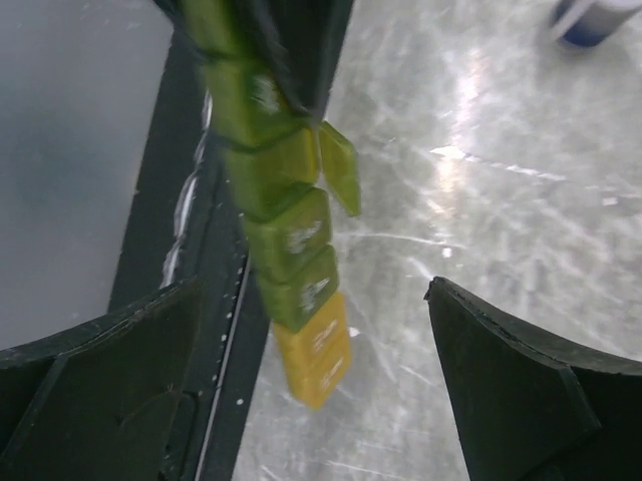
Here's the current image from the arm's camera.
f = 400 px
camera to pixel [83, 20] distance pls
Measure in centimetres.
37.3 cm
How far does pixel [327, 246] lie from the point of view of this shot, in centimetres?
18.4 cm
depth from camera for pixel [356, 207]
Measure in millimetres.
145 mm
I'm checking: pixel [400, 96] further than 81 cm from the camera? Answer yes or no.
no
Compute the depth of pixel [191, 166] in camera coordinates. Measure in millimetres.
358 mm
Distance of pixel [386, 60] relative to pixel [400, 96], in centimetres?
3.5 cm
